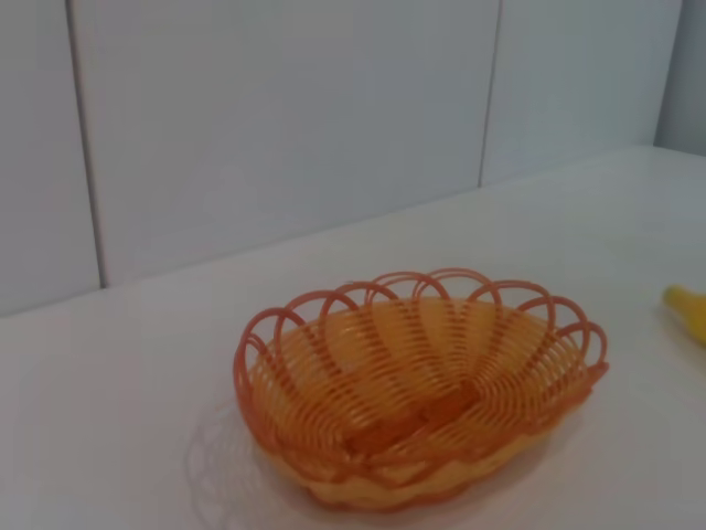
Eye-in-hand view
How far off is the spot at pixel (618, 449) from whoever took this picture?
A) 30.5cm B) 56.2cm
A)
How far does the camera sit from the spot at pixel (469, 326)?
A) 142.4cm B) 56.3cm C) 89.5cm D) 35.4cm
D)
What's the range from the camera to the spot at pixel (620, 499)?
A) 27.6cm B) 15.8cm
A)
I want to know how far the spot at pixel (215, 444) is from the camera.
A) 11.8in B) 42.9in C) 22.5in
A)
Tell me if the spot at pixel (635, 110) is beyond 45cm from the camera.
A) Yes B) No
A)
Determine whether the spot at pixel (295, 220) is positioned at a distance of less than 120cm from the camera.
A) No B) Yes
B)
